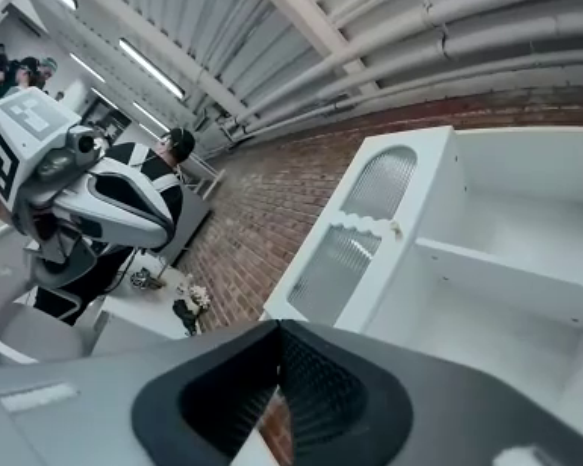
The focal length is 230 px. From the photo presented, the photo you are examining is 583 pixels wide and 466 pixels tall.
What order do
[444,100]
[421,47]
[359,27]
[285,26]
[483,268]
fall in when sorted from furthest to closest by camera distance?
[285,26]
[359,27]
[444,100]
[421,47]
[483,268]

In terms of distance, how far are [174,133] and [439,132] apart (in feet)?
3.65

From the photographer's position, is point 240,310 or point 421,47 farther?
point 240,310

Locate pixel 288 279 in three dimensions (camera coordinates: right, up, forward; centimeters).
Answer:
(-0.9, -14.0, 69.1)

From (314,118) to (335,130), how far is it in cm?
26.3

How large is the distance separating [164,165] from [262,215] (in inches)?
34.22

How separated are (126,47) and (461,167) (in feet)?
12.28

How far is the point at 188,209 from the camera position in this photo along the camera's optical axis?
2.53m

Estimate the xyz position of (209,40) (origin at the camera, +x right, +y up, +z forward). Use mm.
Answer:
(-907, 2134, 1966)

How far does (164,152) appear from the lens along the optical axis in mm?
1015

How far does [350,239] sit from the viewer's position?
0.61 m

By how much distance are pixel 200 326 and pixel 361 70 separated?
80.38 inches

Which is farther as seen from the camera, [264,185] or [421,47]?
[264,185]

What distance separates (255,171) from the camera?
2386 mm

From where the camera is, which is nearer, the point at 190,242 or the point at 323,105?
the point at 323,105

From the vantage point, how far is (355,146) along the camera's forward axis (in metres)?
1.39

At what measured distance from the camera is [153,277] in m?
1.46

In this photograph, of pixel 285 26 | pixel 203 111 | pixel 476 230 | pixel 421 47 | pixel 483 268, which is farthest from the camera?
pixel 203 111

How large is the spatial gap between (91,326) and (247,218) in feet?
4.49

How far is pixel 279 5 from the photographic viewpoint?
110.1cm

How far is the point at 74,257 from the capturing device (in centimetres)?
90.3

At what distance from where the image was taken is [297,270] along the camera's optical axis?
68.0 centimetres

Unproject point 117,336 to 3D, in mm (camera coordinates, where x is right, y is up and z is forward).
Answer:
(-934, -583, 1023)
